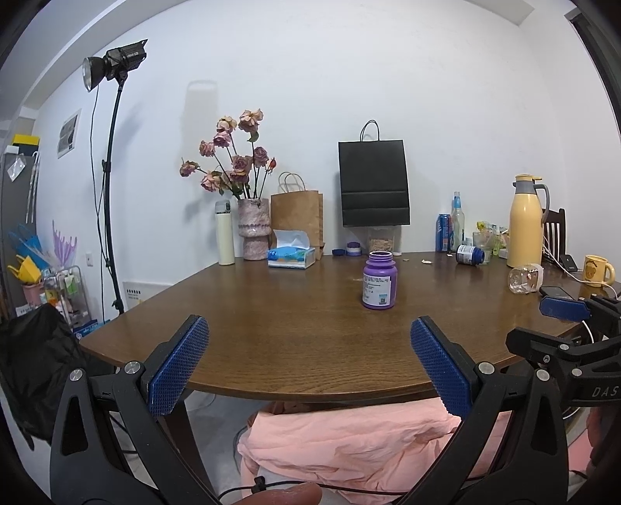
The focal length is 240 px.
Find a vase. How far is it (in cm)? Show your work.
Location: (255, 230)
Endpoints: (238, 229), (270, 228)
Apparent size = sqrt((270 - 238)^2 + (229 - 228)^2) = 32 px
True size ≈ 12.3 cm
Distance from the camera = focal length * true size / apparent size = 240 * 12.3 / 32 = 92.2 cm
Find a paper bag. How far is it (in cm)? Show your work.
Location: (294, 209)
Endpoints: (271, 217), (322, 215)
Apparent size = sqrt((322 - 271)^2 + (217 - 215)^2) = 51 px
True size ≈ 20.6 cm
Distance from the camera = focal length * true size / apparent size = 240 * 20.6 / 51 = 96.9 cm
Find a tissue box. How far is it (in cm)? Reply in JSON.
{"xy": [281, 256], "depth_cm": 76.1}
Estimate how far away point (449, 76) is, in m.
0.818
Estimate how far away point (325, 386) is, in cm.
22.2
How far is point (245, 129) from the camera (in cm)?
67.1
